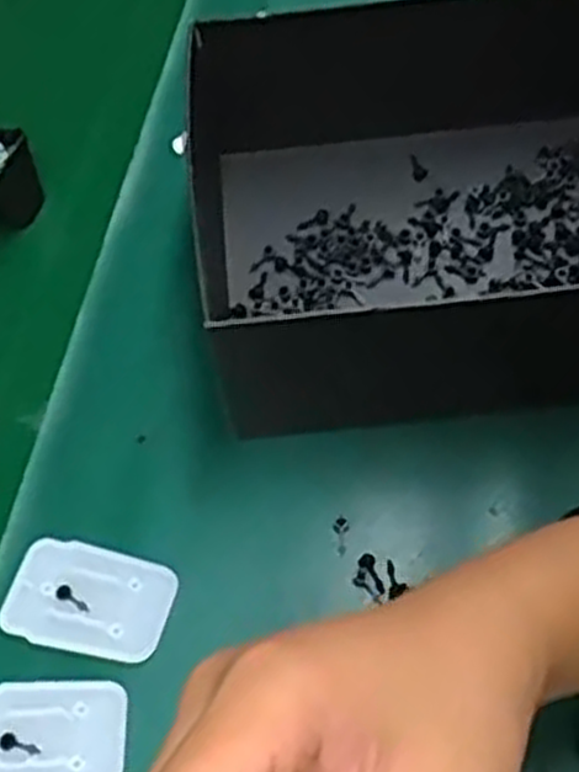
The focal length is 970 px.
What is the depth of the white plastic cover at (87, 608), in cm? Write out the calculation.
Edge pixels: (12, 580), (166, 625)
Actual span ≈ 6.7 cm
Span in the image = √((166 - 12)² + (625 - 580)²) = 160 px
Distance from the camera = focal length · actual span / span in the image = 970 · 6.7 / 160 = 40.6 cm
